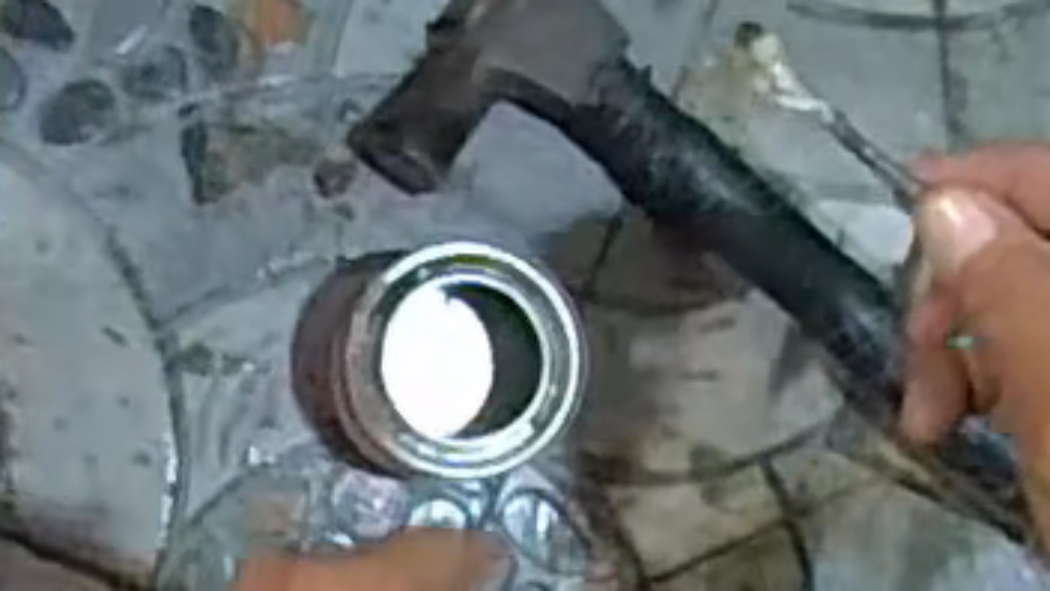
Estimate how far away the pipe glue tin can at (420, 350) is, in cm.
53.8
